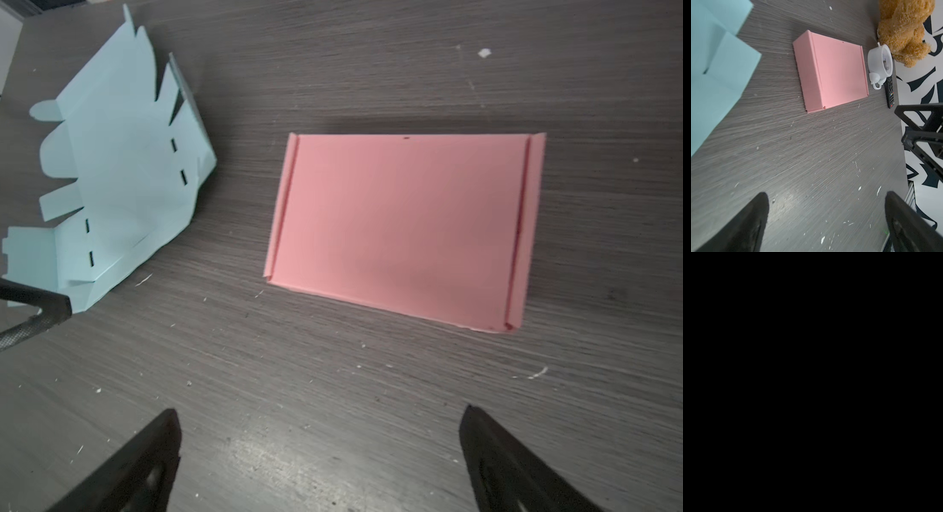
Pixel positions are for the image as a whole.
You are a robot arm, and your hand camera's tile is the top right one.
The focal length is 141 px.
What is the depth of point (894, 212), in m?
0.082
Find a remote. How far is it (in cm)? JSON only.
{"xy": [889, 91], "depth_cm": 49.7}
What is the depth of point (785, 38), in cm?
21.6
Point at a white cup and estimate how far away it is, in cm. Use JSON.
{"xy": [879, 61], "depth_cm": 39.5}
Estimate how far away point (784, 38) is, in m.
0.214
